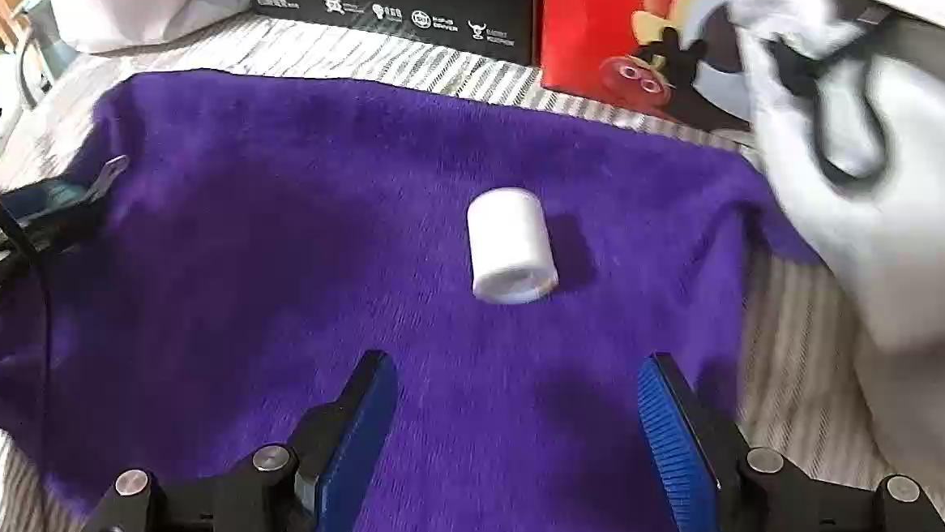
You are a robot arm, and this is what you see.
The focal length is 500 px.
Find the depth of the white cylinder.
approximately 6.5 inches
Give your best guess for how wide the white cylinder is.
approximately 1.1 inches
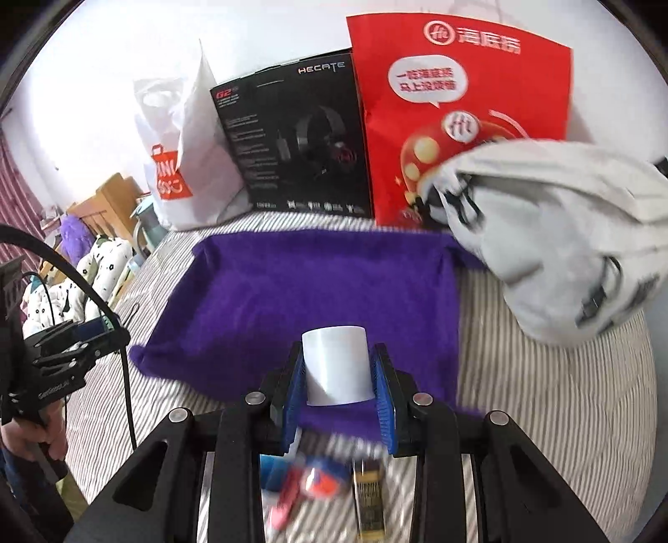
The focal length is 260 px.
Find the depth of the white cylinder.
approximately 4.0 inches
